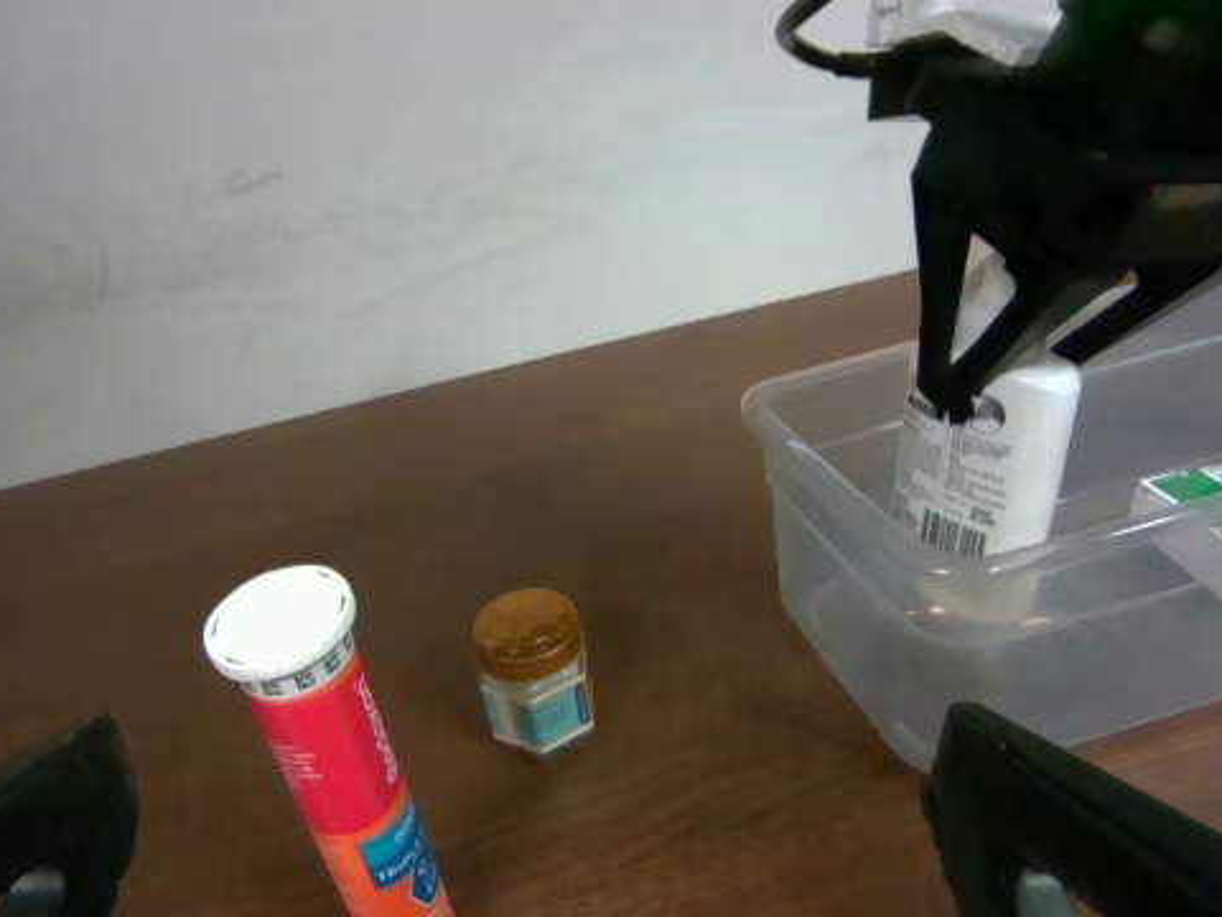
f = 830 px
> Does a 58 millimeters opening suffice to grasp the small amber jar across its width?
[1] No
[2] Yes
[2] Yes
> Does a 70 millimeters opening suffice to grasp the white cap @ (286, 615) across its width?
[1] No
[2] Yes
[2] Yes
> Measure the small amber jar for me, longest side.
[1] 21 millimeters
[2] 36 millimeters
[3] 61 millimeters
[3] 61 millimeters
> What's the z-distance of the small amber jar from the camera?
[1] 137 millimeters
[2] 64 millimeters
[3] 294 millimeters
[3] 294 millimeters
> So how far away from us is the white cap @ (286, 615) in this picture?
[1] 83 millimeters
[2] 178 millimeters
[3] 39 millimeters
[2] 178 millimeters
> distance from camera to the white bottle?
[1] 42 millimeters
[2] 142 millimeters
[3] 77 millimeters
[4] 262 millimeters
[4] 262 millimeters
